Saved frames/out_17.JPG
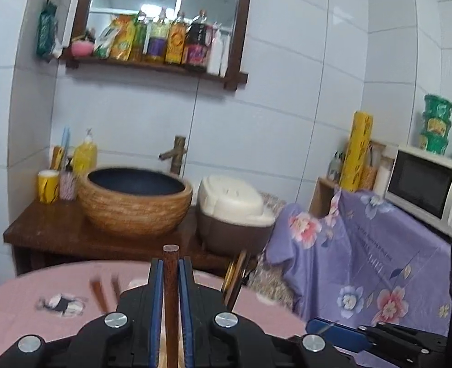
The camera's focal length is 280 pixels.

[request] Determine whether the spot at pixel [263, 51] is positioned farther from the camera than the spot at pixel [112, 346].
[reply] yes
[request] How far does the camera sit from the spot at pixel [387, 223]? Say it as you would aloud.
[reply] ninety-three centimetres
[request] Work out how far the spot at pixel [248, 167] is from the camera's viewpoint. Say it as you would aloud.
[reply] one hundred twenty-eight centimetres
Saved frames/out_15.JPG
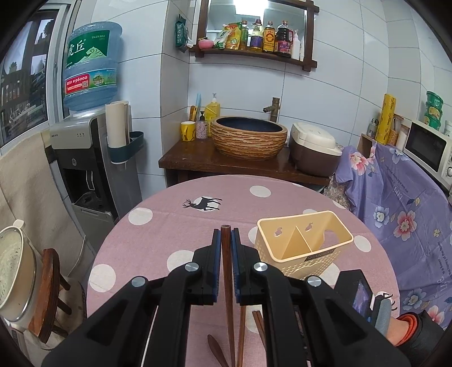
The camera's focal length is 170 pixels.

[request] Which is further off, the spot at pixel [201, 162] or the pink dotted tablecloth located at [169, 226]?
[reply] the spot at pixel [201, 162]
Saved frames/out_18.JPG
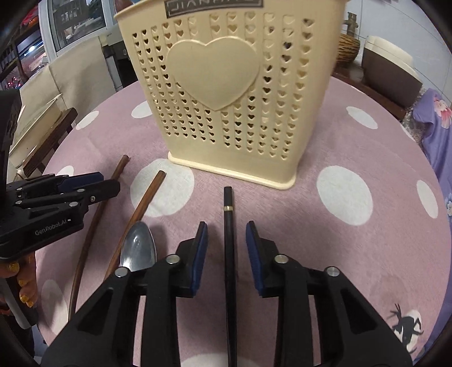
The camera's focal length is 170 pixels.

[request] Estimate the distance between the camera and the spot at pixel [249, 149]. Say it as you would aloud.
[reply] thirteen centimetres
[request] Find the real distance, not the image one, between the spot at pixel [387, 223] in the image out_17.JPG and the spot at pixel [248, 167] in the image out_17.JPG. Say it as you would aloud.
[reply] sixty-six centimetres
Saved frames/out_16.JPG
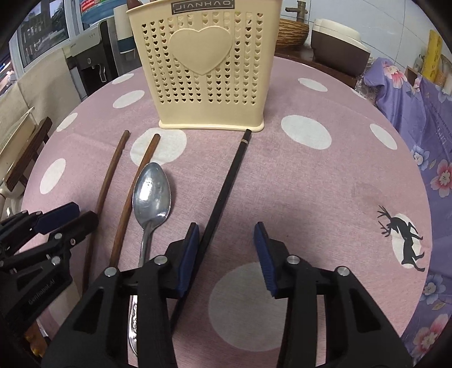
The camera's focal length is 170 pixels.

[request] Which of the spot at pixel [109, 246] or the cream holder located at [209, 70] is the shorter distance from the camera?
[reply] the spot at pixel [109, 246]
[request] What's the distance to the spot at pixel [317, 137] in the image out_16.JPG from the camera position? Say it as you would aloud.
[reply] nineteen centimetres
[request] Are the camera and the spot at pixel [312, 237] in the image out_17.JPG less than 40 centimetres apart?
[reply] no
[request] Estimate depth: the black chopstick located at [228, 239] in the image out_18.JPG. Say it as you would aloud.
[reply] twelve centimetres
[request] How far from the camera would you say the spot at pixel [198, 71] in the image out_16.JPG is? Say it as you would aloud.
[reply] fourteen centimetres
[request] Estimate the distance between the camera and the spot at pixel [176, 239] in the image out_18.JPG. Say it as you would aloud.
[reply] thirteen centimetres
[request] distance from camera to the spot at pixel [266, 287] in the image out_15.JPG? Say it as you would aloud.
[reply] seven centimetres
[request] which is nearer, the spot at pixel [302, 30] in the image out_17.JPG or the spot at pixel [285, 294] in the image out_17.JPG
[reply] the spot at pixel [285, 294] in the image out_17.JPG
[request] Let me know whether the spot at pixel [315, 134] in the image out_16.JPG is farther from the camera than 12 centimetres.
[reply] yes
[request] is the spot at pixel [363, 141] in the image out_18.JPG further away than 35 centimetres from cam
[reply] no
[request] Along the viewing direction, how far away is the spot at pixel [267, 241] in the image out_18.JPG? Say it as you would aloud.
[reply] nine centimetres
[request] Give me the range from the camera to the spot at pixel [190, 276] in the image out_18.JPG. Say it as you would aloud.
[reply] seven centimetres
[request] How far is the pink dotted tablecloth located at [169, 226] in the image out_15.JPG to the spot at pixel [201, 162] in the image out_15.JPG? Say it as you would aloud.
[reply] thirty-eight centimetres
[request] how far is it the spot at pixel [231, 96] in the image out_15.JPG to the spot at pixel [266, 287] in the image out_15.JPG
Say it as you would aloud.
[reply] one hundred nine centimetres
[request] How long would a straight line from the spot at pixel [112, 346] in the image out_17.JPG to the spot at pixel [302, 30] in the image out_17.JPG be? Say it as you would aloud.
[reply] one hundred forty-one centimetres
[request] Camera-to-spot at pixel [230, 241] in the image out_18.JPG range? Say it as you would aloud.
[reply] twelve centimetres
